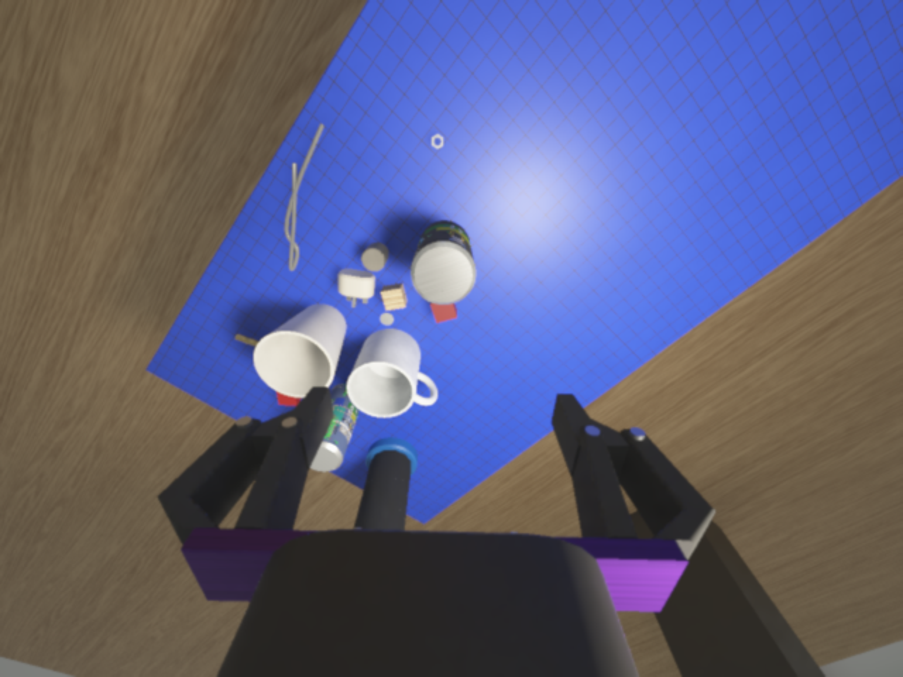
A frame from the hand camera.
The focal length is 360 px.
lateral correction for the cylinder at <374, 257>	left
fingers to the cylinder at <374, 257> forward along the gripper's pointing direction	0.317 m
tool tip to the plug	0.345 m
fingertip advance needed to reach the cube at <443, 312>	0.323 m
end effector tip to the mug at <385, 381> distance	0.415 m
the cup at <299, 356> horizontal offset from tool tip	0.206 m left
